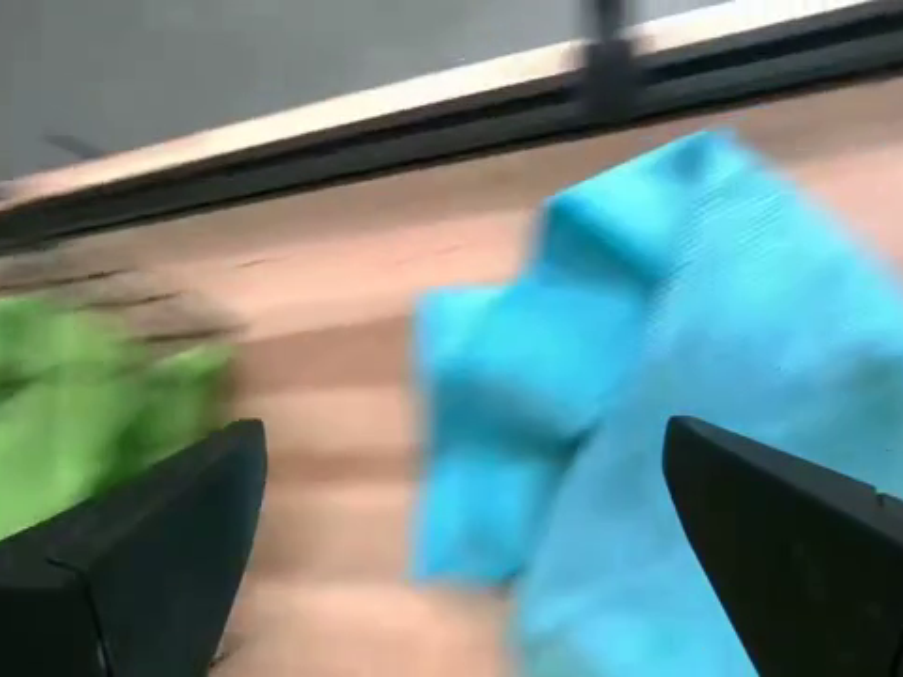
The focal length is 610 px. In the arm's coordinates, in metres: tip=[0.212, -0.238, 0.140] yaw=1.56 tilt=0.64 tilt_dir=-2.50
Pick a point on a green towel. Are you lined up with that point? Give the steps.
Green towel: at (55, 416)
Spot straight below the gripper: (579, 435)
Offset right in the image ≈ -0.198 m
Offset up in the image ≈ 0.007 m
Image right, in the arm's axes = (cos(yaw), sin(yaw)) = (cos(1.56), sin(1.56)) = (0.011, 1.000)
Image up, in the arm's axes = (-sin(yaw), cos(yaw)) = (-1.000, 0.011)
Move = offset right * image right + offset up * image up = -0.198 * (0.011, 1.000) + 0.007 * (-1.000, 0.011) = (-0.009, -0.198) m
Goal = tip + move = (0.212, -0.238) + (-0.009, -0.198) = (0.203, -0.436) m
Distance to move = sqrt((-0.009)^2 + (-0.198)^2) = 0.198 m
Lined up (within 0.02 m)? 0.198 >= 0.02, so no
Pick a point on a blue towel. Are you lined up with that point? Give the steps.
Blue towel: at (698, 303)
Spot straight below the gripper: (579, 435)
Offset right in the image ≈ 0.040 m
Offset up in the image ≈ 0.040 m
Image right, in the arm's axes = (cos(yaw), sin(yaw)) = (cos(1.56), sin(1.56)) = (0.011, 1.000)
Image up, in the arm's axes = (-sin(yaw), cos(yaw)) = (-1.000, 0.011)
Move = offset right * image right + offset up * image up = 0.040 * (0.011, 1.000) + 0.040 * (-1.000, 0.011) = (-0.040, 0.040) m
Goal = tip + move = (0.212, -0.238) + (-0.040, 0.040) = (0.172, -0.198) m
Distance to move = sqrt((-0.040)^2 + 0.040^2) = 0.057 m
Lined up (within 0.02 m)? 0.057 >= 0.02, so no
